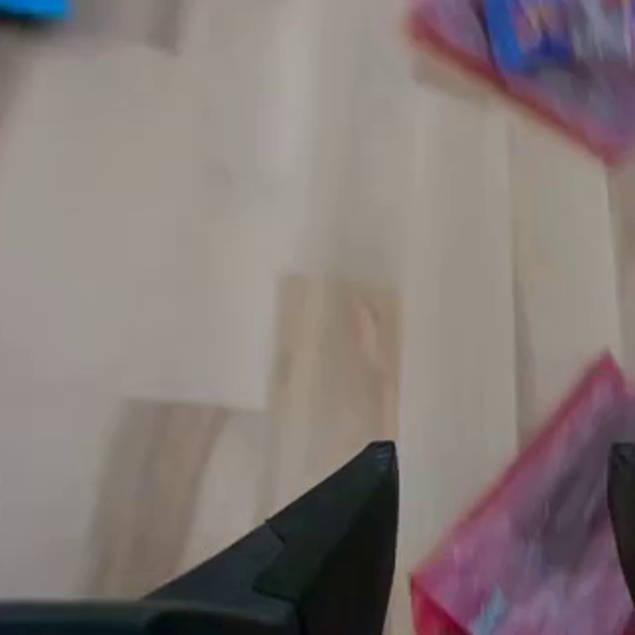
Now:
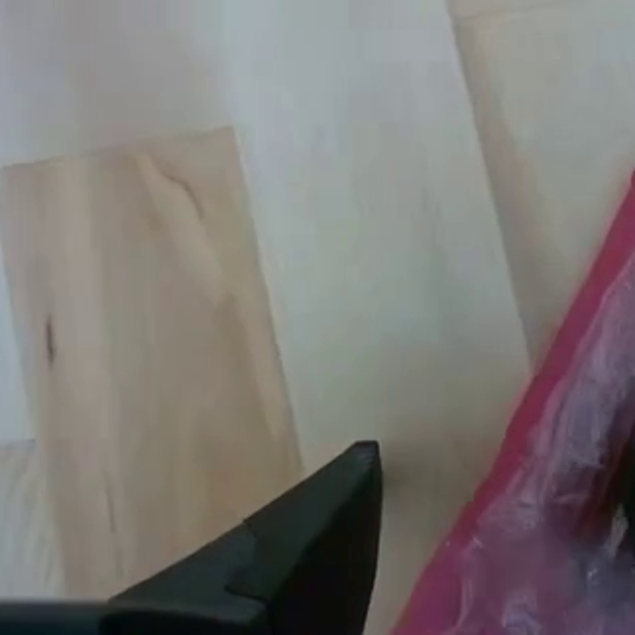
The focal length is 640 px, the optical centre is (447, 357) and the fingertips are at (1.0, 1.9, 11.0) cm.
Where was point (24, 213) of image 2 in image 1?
[291, 299]
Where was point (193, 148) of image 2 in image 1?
[380, 296]
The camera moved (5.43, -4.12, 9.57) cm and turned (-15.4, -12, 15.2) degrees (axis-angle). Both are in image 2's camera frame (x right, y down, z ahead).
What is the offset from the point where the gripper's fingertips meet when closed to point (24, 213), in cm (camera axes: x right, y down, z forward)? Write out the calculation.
Same point in image 1: (291, 299)
Lens distortion: small
Without the rotation = (291, 299) rotated by (15.4, 12, -15.2) degrees = (390, 150)
Parallax in x = 390 - 24 = 366 px
Pixels from centre = 390 - 447 = -57 px
Depth = (focal length · move right - pixels from centre · move ahead) / parallax = (640 · 5.43 - (-57) · 9.57) / 366 = (3475.2 - (-545.49)) / 366 = 4020.69 / 366 = 11.0 cm
Right of the camera = (x - centre x) · depth / focal length = (24 - 447) · 11.0 / 640 = -7.3 cm
Down from the camera = (y - centre y) · depth / focal length = (213 - 357) · 11.0 / 640 = -2.5 cm
Offset = (right, down, depth) - fingertips = (-7.3, -2.5, 11.0) - (1.0, 1.9, 11.0) = (-8.3, -4.4, 0.0) cm
Would the fingertips close on that exact spot? no
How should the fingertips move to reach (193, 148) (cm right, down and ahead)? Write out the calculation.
Same point in image 1: (380, 296)
Lens distortion: small
Without the rotation = (380, 296) rotated by (15.4, 12, -15.2) degrees = (475, 118)
Parallax in x = 475 - 193 = 282 px
Pixels from centre = 475 - 447 = 28 px
Depth = (focal length · move right - pixels from centre · move ahead) / parallax = (640 · 5.43 - 28 · 9.57) / 282 = (3475.2 - 267.96) / 282 = 3207.24 / 282 = 11.4 cm
Right of the camera = (x - centre x) · depth / focal length = (193 - 447) · 11.4 / 640 = -4.5 cm
Down from the camera = (y - centre y) · depth / focal length = (148 - 357) · 11.4 / 640 = -3.7 cm
Offset = (right, down, depth) - fingertips = (-4.5, -3.7, 11.4) - (1.0, 1.9, 11.0) = (-5.5, -5.6, 0.4) cm
Would the fingertips close on that exact spot? no
